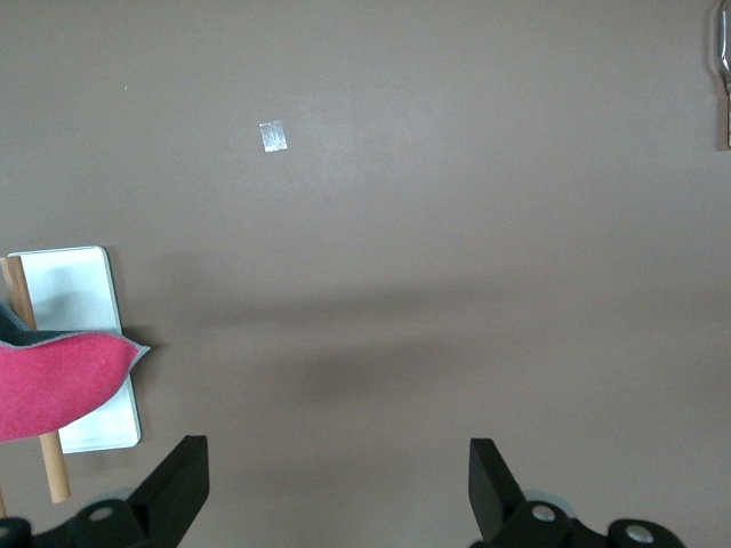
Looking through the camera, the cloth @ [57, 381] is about forty-one centimetres away.
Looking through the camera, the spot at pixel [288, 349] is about fifty-two centimetres away.
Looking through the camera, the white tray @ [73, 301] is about fifty centimetres away.
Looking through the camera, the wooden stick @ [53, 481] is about forty-two centimetres away.
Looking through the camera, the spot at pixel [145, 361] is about fifty-two centimetres away.
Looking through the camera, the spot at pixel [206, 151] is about forty-eight centimetres away.
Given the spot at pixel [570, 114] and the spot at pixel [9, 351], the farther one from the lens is the spot at pixel [570, 114].
